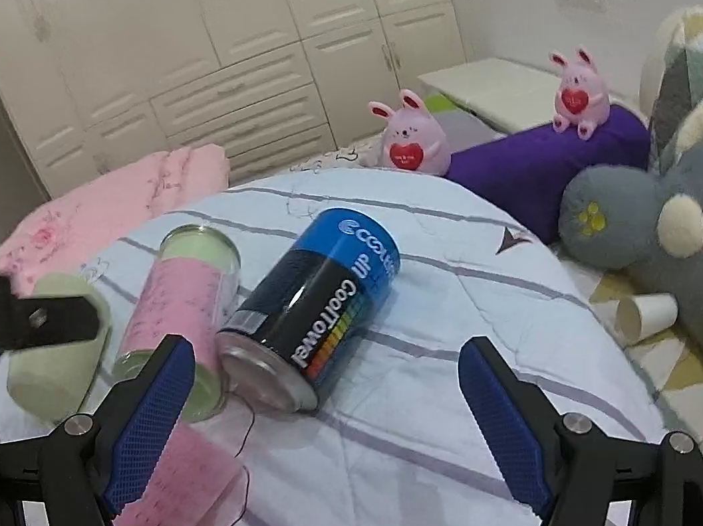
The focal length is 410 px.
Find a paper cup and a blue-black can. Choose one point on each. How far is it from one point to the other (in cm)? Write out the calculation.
Paper cup: at (643, 318), depth ~ 44.5 cm
Blue-black can: at (284, 342), depth ~ 18.7 cm
Difference in the image plane ~ 47.6 cm
Depth difference = 44.5 - 18.7 = 25.8 cm
Total distance = sqrt(difference in the image plane**2 + depth difference**2) = sqrt(47.6**2 + 25.8**2) = 54.1 cm
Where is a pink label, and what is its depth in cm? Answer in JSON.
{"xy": [189, 297], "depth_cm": 23.7}
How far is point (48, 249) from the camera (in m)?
1.023
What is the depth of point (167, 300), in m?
0.229
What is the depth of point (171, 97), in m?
1.847
